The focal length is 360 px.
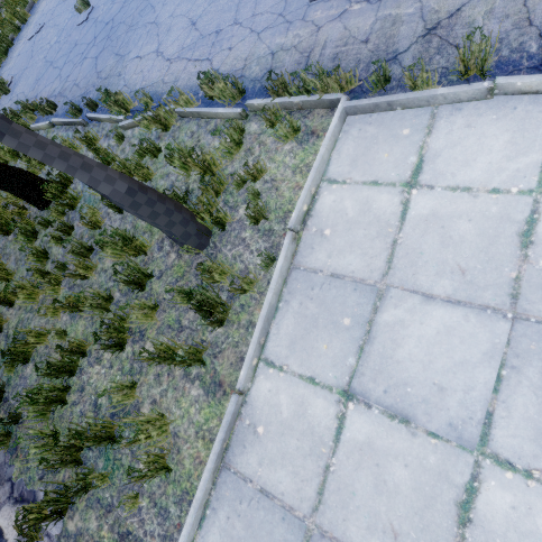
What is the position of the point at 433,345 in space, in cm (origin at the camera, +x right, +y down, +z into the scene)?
(128, 58, 274)

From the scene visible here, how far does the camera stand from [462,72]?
10.7 ft

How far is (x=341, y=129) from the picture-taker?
396cm

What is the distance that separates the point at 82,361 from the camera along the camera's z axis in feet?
16.8

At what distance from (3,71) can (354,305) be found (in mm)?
15531

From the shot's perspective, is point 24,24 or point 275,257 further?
point 24,24

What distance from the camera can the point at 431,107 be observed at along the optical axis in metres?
3.44

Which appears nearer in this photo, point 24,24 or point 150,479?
point 150,479

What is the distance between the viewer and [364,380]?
2940 millimetres

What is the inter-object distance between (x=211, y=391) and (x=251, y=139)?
3.14 meters

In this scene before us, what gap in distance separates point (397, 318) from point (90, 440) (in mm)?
3665

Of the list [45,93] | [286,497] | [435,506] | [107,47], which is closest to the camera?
[435,506]

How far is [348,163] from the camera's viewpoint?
12.4ft

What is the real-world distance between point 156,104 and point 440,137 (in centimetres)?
505

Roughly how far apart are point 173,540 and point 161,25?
8.60 meters

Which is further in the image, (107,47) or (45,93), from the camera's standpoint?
(45,93)

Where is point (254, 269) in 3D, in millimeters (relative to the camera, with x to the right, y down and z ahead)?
(-171, -17, 4006)

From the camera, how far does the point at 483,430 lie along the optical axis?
2.43 meters

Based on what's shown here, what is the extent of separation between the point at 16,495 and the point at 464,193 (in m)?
6.40

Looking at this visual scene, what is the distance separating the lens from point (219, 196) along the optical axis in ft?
15.5

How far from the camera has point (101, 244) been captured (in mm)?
5505

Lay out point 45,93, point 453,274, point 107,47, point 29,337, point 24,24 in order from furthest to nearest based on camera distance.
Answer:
point 24,24 > point 45,93 > point 107,47 > point 29,337 > point 453,274

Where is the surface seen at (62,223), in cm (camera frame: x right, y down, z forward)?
(-351, -81, 632)
